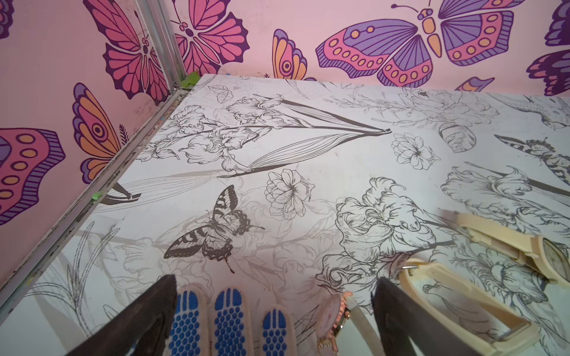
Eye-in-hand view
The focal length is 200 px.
up-down alignment to the blue-dotted work glove seen at (229, 321), tool frame ... down: 6.5 centimetres
fingertip distance (the pink-dialled watch seen at (333, 314)) ... 6.9 centimetres
fingertip plane to the blue-dotted work glove seen at (229, 321) ... 2.1 centimetres
L/R offset to the blue-dotted work glove seen at (229, 321) ... left: 3.3 centimetres
